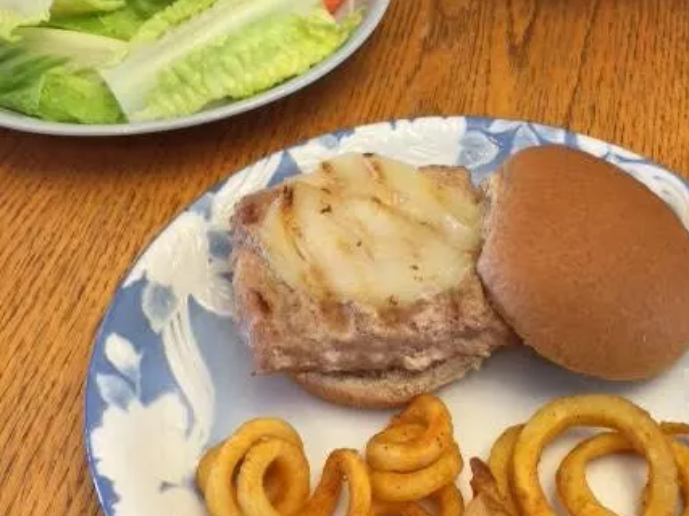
Looking at the picture, what's the actual width of the burger patty seen at x=352, y=324? Say it as you would aloud.
ten centimetres

Looking at this photo, is the green lettuce leaf seen at x=210, y=41 or the melted cheese-like onion topping seen at x=371, y=233 farther from where the picture was taken?
the green lettuce leaf

Could you estimate how far the round sesame-free bun seen at x=589, y=265 is from the camera? Say it as you would aloud.
fifty-four centimetres

Let's figure out how wide the round sesame-free bun seen at x=589, y=265 is. Say it as you would aloud.
ten centimetres

Length of the melted cheese-like onion topping seen at x=371, y=233? Say it as you would aloud.
eight centimetres

What's the depth of the burger patty seen at x=352, y=324 in this frame? Say it as you would aloud.
fifty-four centimetres

